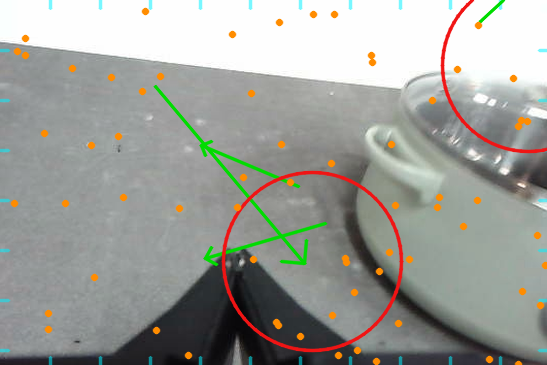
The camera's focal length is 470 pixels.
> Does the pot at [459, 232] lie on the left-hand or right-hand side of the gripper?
right
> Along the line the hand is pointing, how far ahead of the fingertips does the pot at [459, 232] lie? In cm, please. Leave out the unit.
16.9
